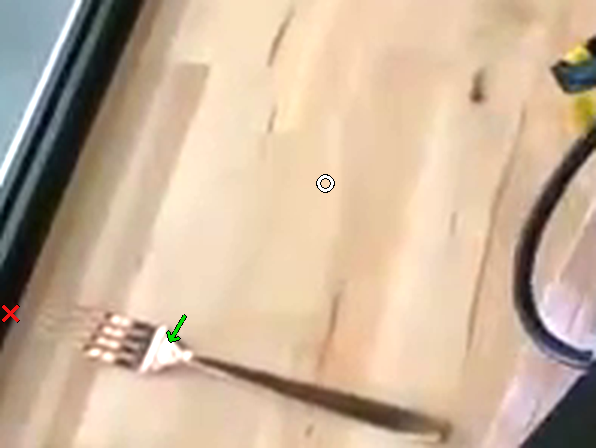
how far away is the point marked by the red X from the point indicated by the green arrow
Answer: roughly 0.088 meters
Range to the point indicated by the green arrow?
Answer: roughly 0.494 meters
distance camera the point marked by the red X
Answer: roughly 0.533 meters
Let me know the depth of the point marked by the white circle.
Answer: roughly 0.500 meters
